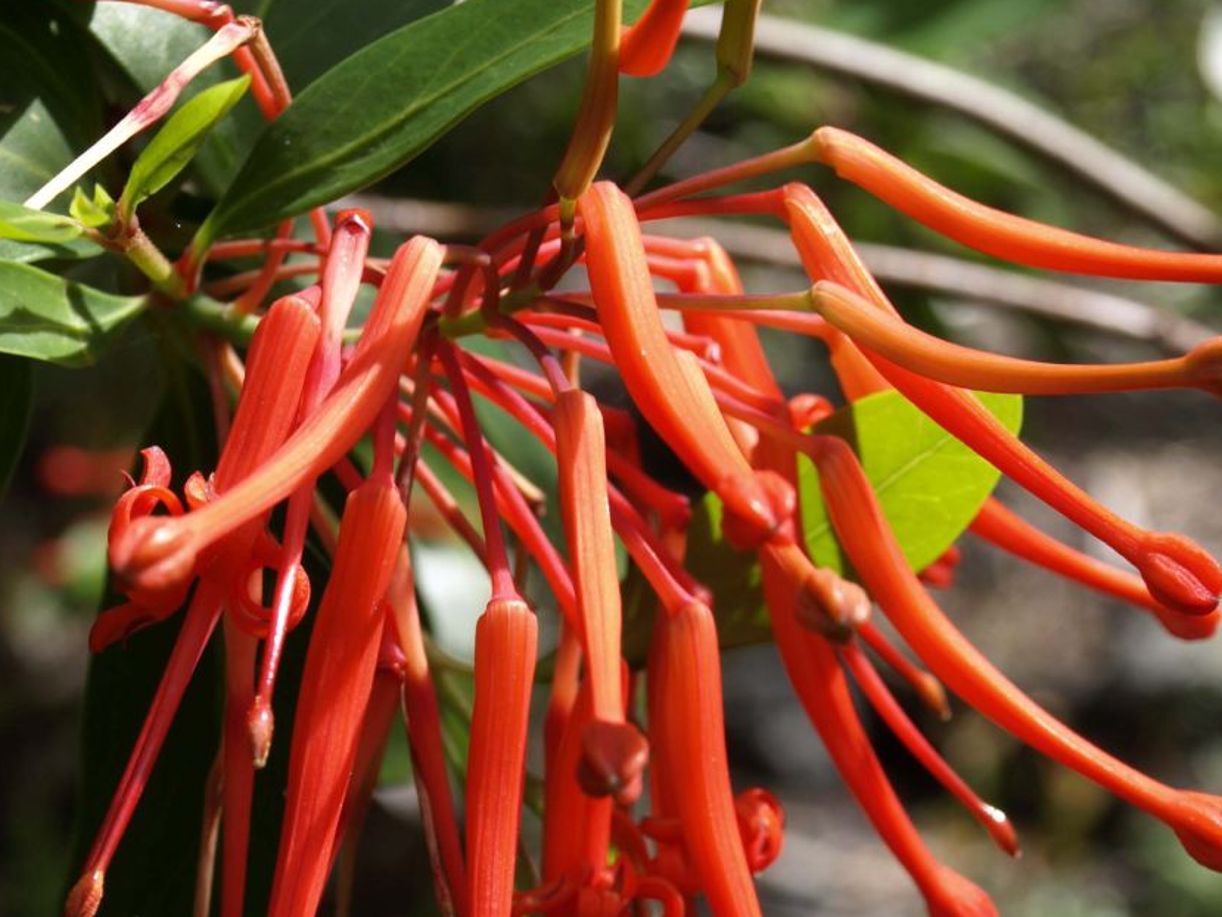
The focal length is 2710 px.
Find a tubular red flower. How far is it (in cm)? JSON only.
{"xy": [493, 905], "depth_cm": 14.0}
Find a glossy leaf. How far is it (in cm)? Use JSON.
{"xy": [28, 311], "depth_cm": 15.1}
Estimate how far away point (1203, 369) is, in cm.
13.7
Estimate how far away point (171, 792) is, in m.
0.178
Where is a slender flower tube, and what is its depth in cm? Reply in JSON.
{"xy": [313, 795], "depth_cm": 14.0}
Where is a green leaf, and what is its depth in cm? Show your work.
Pixel: (899, 484)
Edges: (622, 631), (1020, 412)
Apparent span = sqrt((1020 - 622)^2 + (631 - 412)^2) = 454 px
Physical span ≈ 2.7 cm
Distance from the camera = focal length * physical span / apparent span = 2710 * 2.7 / 454 = 16.1 cm
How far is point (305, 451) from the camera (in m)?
0.136
